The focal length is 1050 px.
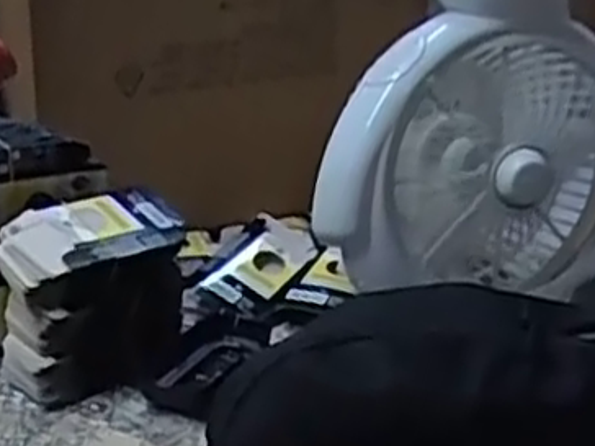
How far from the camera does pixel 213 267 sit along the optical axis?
0.842 meters

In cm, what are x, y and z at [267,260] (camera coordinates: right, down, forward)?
(-2.5, 3.1, 84.4)

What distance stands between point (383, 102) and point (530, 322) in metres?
0.208

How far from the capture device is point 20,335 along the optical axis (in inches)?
27.17

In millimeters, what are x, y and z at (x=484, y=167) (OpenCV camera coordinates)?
(129, -37, 755)

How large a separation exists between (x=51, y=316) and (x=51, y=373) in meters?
0.039

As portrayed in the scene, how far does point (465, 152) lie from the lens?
770 millimetres

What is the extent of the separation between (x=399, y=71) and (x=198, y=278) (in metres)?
0.234

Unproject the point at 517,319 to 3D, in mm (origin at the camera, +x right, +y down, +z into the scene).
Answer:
(127, 57, 628)

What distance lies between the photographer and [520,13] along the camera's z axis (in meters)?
0.737

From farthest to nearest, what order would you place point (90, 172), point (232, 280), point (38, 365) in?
point (232, 280)
point (90, 172)
point (38, 365)

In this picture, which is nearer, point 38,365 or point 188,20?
point 38,365

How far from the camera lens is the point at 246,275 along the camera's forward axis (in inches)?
32.68

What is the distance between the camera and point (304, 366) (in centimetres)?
61.3

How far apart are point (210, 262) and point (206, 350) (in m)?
0.145

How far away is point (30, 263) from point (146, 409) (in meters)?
0.120

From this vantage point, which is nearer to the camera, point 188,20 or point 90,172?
point 90,172

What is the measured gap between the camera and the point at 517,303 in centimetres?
65.9

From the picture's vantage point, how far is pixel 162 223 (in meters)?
0.738

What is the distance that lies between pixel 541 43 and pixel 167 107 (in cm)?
31.1

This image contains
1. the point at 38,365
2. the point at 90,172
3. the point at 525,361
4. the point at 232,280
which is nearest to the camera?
the point at 525,361

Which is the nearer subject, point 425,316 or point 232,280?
point 425,316

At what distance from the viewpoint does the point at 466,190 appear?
2.503 feet
